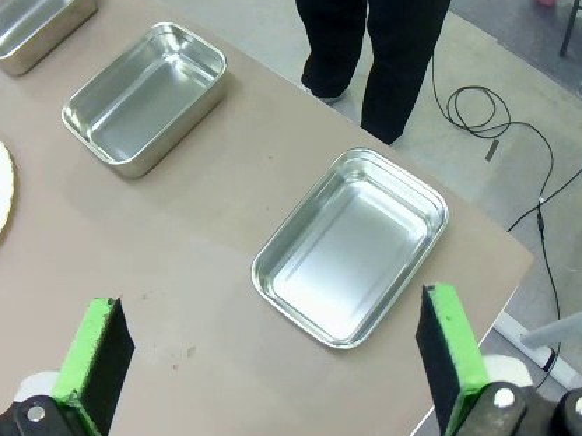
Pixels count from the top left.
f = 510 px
I want to know how far the spot at x=375, y=105 is from the camera. Reply in plain English.
The spot at x=375, y=105 appears at a camera distance of 52.8 inches.
Let me check the distance from the spot at x=365, y=284 to the spot at x=497, y=137. Reply in plain English.
The spot at x=365, y=284 and the spot at x=497, y=137 are 50.0 inches apart.
How far does the camera sit from the spot at x=100, y=291? Reply in plain English.
The estimated depth of the spot at x=100, y=291 from the camera is 20.4 inches.
In this picture, how far from the camera is the spot at x=497, y=137? Reply in plain English.
In this image, the depth of the spot at x=497, y=137 is roughly 62.2 inches.
